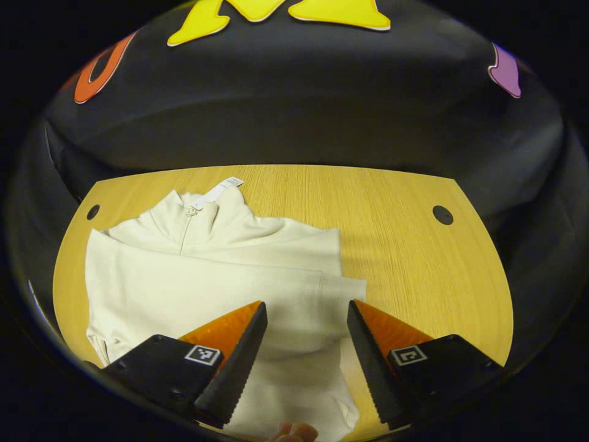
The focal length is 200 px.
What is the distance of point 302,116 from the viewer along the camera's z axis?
0.318 m

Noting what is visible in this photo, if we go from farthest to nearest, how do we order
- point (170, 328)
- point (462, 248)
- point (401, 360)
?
point (462, 248), point (170, 328), point (401, 360)

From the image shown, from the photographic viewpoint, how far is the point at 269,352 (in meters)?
0.193

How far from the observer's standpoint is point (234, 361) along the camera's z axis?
0.225 feet

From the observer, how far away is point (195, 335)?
0.085 m

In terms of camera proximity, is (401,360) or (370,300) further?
(370,300)

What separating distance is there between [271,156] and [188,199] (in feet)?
0.680

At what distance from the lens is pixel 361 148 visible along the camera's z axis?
36.9 cm

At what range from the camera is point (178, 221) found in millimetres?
333

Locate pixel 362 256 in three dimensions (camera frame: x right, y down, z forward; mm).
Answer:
(111, 67, 302)

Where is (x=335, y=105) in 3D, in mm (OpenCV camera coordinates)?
(66, -231, 284)

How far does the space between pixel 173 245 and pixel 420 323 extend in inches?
17.46

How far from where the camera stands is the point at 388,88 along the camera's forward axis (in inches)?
8.98

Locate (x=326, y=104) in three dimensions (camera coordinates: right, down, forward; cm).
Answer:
(5.1, -23.4, 28.5)

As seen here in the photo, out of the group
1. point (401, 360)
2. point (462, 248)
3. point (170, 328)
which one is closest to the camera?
point (401, 360)

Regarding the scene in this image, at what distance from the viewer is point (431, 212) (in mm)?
357

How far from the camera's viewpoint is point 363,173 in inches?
16.58

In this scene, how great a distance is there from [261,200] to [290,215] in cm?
6.8

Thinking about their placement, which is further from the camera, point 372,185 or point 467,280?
point 372,185

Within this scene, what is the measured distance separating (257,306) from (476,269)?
428mm

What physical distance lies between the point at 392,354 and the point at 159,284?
1.095 feet

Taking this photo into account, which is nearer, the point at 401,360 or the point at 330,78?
the point at 401,360

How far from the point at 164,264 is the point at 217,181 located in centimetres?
23.3
